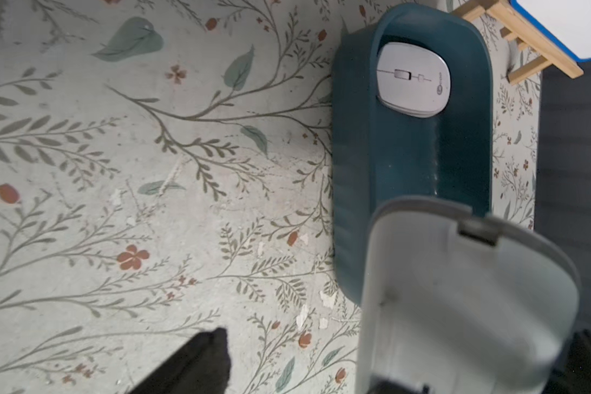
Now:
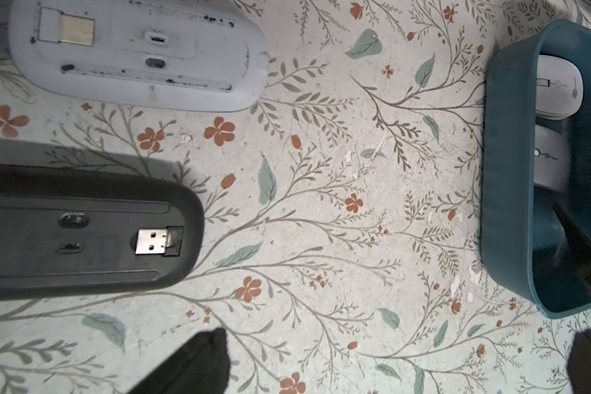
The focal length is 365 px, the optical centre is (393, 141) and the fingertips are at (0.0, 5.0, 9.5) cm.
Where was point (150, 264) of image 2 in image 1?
out of view
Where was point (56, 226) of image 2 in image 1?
out of view
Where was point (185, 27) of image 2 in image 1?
out of view
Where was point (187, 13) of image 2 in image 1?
out of view
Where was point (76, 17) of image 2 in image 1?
out of view
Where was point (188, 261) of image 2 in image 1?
out of view
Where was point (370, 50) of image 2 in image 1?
[141, 47]
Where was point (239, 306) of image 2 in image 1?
out of view
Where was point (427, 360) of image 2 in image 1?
out of view
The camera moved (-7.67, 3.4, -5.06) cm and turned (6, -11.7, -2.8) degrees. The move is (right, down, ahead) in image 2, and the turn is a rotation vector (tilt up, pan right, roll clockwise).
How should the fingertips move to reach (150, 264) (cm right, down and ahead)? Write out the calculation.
In image 1: out of view, so can't triangulate
Depth ~ 18.6 cm
Right of the camera ~ -12.4 cm
Down from the camera ~ 5.9 cm
From the fingertips = (right, down, depth) - fingertips = (-12.4, 5.9, 18.6) - (0.0, 5.0, 9.5) = (-12.4, 0.9, 9.1) cm
Is that point where the fingertips would close? no
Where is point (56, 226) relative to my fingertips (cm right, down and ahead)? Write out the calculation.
In image 1: out of view, so can't triangulate
Depth ~ 16.4 cm
Right of the camera ~ -15.2 cm
Down from the camera ~ 3.6 cm
From the fingertips = (right, down, depth) - fingertips = (-15.2, 3.6, 16.4) - (0.0, 5.0, 9.5) = (-15.2, -1.4, 6.9) cm
Is that point where the fingertips would close? no
